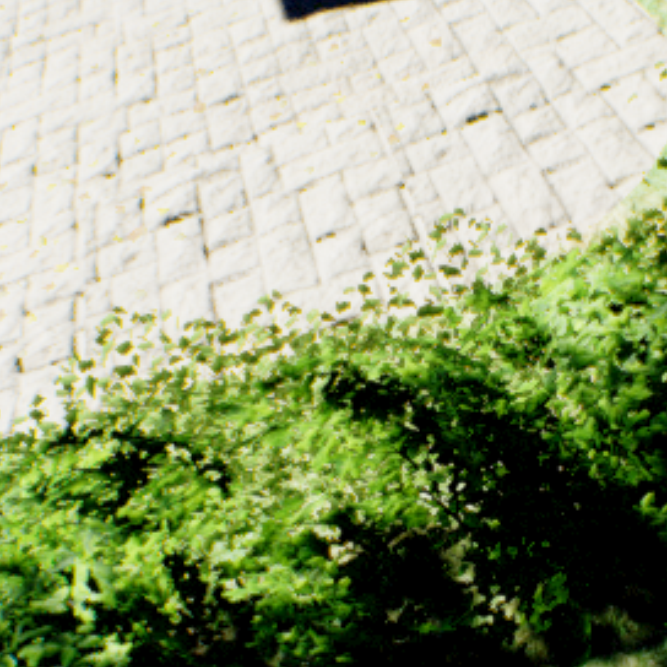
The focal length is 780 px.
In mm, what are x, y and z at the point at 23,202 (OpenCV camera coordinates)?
(-2516, -1023, 7546)

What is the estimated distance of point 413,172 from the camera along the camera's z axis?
6.24 metres

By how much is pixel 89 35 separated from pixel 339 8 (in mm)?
2841

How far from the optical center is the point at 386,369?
3070 mm

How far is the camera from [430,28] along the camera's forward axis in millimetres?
7723

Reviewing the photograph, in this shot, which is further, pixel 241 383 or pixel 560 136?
pixel 560 136

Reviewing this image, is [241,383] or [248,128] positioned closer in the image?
[241,383]

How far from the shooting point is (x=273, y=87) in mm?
7756

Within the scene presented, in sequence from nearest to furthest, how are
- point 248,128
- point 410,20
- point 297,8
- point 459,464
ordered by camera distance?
1. point 459,464
2. point 248,128
3. point 410,20
4. point 297,8

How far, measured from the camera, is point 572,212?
5.39 metres

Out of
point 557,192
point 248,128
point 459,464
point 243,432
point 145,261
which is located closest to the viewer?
point 459,464

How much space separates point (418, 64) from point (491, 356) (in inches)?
141

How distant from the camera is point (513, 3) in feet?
25.0

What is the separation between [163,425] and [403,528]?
1.55 meters

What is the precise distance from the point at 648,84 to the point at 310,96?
9.56 ft

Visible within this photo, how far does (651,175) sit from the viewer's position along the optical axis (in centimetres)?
542

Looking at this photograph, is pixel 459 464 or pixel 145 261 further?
pixel 145 261

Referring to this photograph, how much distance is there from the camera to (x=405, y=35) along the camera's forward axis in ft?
25.4

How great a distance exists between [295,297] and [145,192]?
2116 mm

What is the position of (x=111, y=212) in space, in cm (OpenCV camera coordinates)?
(-170, -91, 705)

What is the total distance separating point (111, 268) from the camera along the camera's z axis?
256 inches

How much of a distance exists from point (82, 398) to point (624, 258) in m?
3.88

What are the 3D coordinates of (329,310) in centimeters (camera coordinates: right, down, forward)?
(2, -13, 543)
